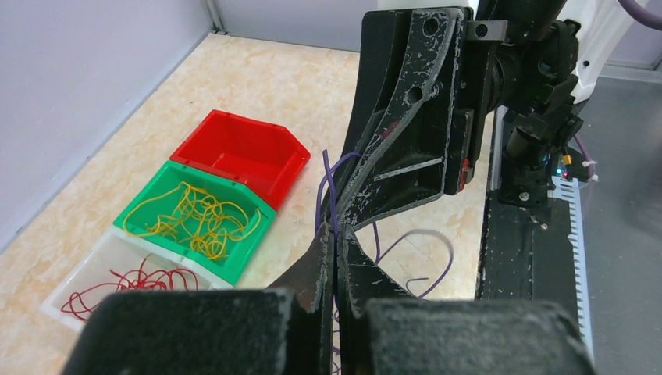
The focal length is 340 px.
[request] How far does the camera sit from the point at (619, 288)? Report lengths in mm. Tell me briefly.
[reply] 431 millimetres or so.
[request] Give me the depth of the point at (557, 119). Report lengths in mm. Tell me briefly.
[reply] About 432 millimetres from the camera.
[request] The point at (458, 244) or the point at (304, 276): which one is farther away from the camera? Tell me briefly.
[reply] the point at (458, 244)
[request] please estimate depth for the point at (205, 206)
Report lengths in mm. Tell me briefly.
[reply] 514 millimetres from the camera.
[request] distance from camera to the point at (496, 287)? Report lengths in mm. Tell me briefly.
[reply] About 446 millimetres from the camera.
